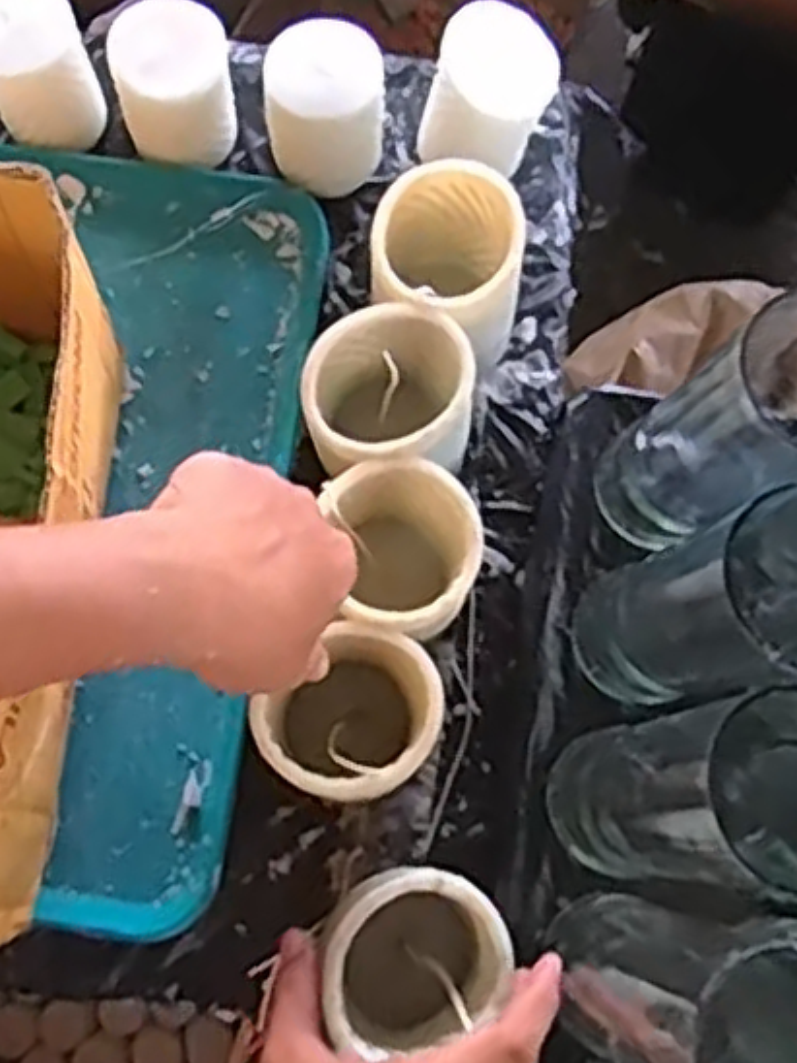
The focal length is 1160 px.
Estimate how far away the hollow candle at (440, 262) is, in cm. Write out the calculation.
Edges: (480, 164), (481, 375)
Physical span ≈ 12.1 cm
Span in pixels = √((481 - 480)² + (375 - 164)²) = 211 px
Depth = focal length · physical span / span in pixels = 1160 · 12.1 / 211 = 66.5 cm
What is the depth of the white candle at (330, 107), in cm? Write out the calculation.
Edges: (322, 17), (322, 198)
Physical span ≈ 10.9 cm
Span in pixels = 198 - 17 = 181 px
Depth = focal length · physical span / span in pixels = 1160 · 10.9 / 181 = 69.9 cm
